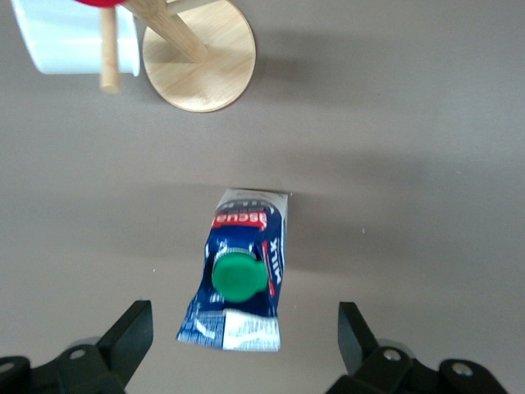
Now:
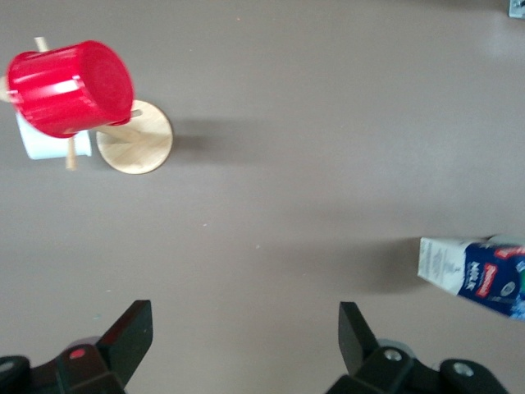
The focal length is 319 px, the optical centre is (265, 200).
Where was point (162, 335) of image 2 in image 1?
hidden
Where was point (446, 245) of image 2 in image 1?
out of view
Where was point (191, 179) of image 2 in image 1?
[277, 125]
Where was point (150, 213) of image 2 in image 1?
[215, 170]
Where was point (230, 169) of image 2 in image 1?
[337, 115]
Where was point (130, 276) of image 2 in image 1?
[183, 253]
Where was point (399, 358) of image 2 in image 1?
on the gripper
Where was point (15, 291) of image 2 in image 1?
[38, 259]
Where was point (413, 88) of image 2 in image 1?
out of view
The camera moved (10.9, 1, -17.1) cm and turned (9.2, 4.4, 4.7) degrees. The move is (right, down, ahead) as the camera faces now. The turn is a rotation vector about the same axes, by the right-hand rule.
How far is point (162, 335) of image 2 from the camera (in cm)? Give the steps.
Same point in image 1: hidden, so can't triangulate
Depth by eye ≈ 56.9 cm
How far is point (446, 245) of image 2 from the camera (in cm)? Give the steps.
Same point in image 1: out of view, so can't triangulate
Depth by eye ≈ 51.6 cm
